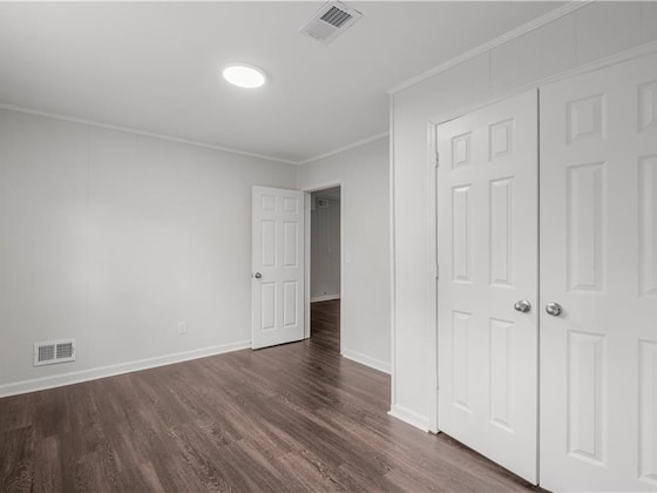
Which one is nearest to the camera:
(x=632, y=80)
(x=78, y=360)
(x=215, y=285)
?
(x=632, y=80)

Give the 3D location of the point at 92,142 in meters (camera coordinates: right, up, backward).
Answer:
(-2.36, 1.03, -3.20)

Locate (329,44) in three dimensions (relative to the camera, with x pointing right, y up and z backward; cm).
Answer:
(0, 123, -205)

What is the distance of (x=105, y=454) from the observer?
2.04 metres

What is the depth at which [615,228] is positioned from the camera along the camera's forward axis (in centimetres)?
164

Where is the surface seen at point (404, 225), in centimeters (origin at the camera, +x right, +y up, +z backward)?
(56, 16, -256)

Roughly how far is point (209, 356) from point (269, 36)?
3402 millimetres

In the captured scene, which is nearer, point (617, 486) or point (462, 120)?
point (617, 486)

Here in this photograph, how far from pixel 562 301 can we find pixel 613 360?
319 millimetres

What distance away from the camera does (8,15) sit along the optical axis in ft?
5.55

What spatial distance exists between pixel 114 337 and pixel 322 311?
13.2 feet

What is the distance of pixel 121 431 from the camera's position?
7.55 feet

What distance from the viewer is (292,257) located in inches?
184

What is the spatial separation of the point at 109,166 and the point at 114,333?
67.8 inches

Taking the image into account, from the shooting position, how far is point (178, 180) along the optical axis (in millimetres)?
3777

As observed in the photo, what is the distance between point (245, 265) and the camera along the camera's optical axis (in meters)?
4.35

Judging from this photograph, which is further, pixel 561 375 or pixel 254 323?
pixel 254 323

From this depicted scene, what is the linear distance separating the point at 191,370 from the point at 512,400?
9.69 feet

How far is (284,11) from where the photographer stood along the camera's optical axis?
68.9 inches

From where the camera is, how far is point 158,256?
11.9 feet

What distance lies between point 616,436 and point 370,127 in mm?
2954

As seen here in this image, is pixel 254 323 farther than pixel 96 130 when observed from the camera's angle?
Yes

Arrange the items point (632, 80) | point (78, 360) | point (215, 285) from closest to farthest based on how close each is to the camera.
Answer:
1. point (632, 80)
2. point (78, 360)
3. point (215, 285)
